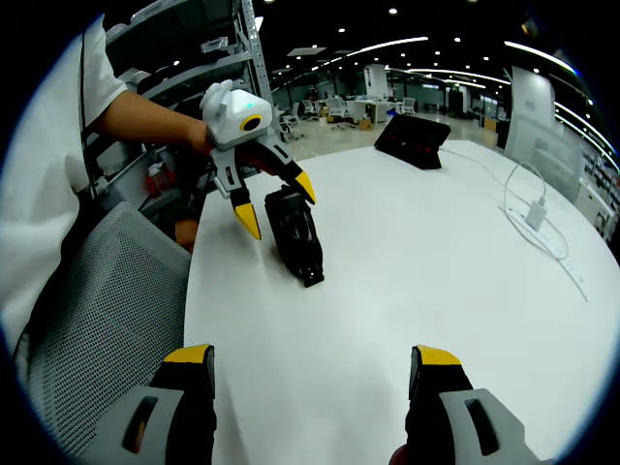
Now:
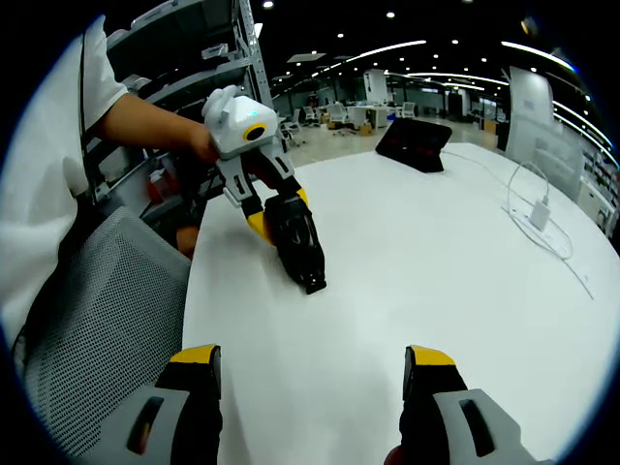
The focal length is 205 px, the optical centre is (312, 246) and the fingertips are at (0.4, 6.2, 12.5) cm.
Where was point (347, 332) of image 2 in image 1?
[344, 327]
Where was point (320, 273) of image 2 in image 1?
[318, 267]
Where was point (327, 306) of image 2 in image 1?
[326, 302]
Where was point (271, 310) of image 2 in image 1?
[269, 304]
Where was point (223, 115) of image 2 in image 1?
[221, 108]
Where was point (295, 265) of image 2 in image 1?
[294, 260]
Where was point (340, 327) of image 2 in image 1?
[337, 322]
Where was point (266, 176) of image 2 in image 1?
[266, 166]
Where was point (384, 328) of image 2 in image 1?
[382, 326]
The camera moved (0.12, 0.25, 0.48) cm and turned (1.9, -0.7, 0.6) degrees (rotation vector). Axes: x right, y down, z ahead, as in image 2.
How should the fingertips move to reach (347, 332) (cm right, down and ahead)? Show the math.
In image 1: (344, 327)
Lens distortion: small
Corrected for the turn = (344, 327) rotated by (-1.9, 0.7, -0.6) degrees = (348, 335)
Disparity in y = 335 - 332 = 3 px, too small to triangulate
Estimated depth: about 17.3 cm
Right of the camera: about 3.2 cm
Down from the camera: about 7.9 cm
Offset = (right, down, depth) - fingertips = (3.2, 7.9, 17.3) - (0.4, 6.2, 12.5) = (2.8, 1.7, 4.8) cm
Between the fingers? no
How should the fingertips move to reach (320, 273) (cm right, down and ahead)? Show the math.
In image 1: (318, 267)
Lens distortion: small
Corrected for the turn = (318, 267) rotated by (-1.9, 0.7, -0.6) degrees = (321, 274)
Disparity in x = 321 - 320 = 1 px, too small to triangulate
Estimated depth: about 21.8 cm
Right of the camera = (x - centre x) * depth / focal length = (320 - 312) * 21.8 / 205 = 0.9 cm
Down from the camera = (y - centre y) * depth / focal length = (273 - 246) * 21.8 / 205 = 2.9 cm
Offset = (right, down, depth) - fingertips = (0.9, 2.9, 21.8) - (0.4, 6.2, 12.5) = (0.5, -3.3, 9.3) cm
Between the fingers? no
